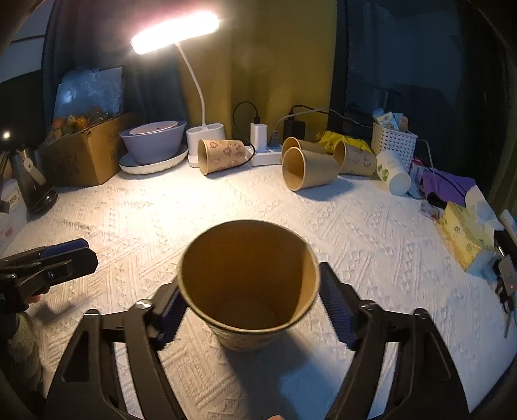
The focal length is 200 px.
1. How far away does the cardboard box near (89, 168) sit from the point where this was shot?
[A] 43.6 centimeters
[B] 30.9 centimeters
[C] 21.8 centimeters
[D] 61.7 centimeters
[B]
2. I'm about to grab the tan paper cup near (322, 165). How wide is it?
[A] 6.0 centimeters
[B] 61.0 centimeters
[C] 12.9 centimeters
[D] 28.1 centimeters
[A]
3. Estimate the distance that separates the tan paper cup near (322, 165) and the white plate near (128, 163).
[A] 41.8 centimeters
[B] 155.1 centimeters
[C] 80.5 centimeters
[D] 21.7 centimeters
[A]
